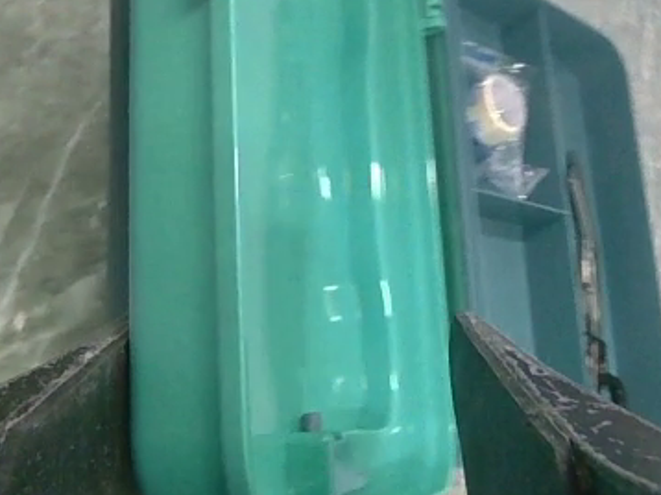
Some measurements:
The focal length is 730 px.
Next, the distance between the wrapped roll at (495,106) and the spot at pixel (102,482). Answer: Approximately 24.3 cm
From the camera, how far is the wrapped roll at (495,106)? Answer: Approximately 30.8 cm
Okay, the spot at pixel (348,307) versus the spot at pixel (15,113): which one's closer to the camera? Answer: The spot at pixel (348,307)
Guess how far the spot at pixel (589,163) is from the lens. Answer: Approximately 38.4 cm
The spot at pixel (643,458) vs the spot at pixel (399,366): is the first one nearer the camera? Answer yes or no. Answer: Yes
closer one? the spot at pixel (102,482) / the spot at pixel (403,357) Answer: The spot at pixel (102,482)
